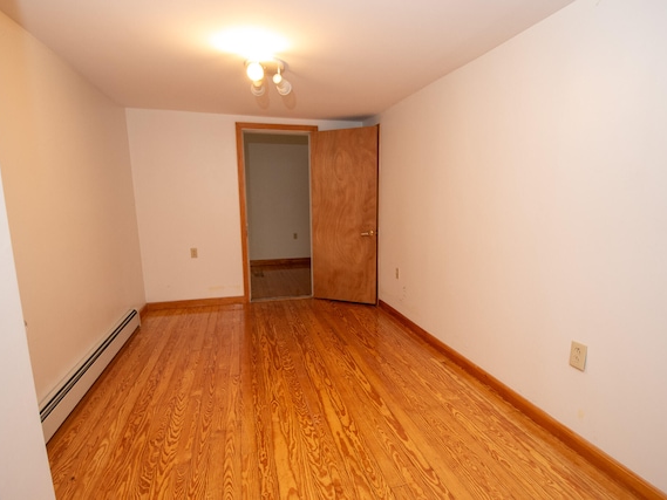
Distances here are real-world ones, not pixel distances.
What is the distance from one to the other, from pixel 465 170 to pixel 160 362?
8.45ft

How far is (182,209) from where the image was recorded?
3500mm

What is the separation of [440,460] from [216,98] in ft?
10.1

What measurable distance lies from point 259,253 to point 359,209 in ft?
9.21

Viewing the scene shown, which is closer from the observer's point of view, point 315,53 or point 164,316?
point 315,53

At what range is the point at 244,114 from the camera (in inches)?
137

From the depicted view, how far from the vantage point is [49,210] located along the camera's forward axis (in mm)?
1815

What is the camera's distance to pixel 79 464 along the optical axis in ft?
4.91

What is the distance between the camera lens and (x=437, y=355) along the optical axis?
256cm

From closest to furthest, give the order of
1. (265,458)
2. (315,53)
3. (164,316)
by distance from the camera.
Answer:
1. (265,458)
2. (315,53)
3. (164,316)

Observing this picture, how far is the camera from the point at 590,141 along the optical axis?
1464mm

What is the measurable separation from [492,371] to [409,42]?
6.64 ft

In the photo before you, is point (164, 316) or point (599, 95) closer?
point (599, 95)

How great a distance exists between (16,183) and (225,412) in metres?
1.55

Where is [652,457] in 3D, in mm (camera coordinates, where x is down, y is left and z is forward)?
(800, -1228, 1310)

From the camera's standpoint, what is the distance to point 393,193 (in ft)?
10.8

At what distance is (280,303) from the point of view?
381 centimetres

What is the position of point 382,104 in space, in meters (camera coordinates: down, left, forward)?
(-1.38, -0.46, 3.17)

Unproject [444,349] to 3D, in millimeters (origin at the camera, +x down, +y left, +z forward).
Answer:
(756, -843, 2547)

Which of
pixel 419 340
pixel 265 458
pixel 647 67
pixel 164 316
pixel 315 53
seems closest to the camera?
pixel 647 67

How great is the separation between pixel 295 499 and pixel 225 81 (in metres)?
2.59

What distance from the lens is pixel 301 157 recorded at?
229 inches

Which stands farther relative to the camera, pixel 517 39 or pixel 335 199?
pixel 335 199
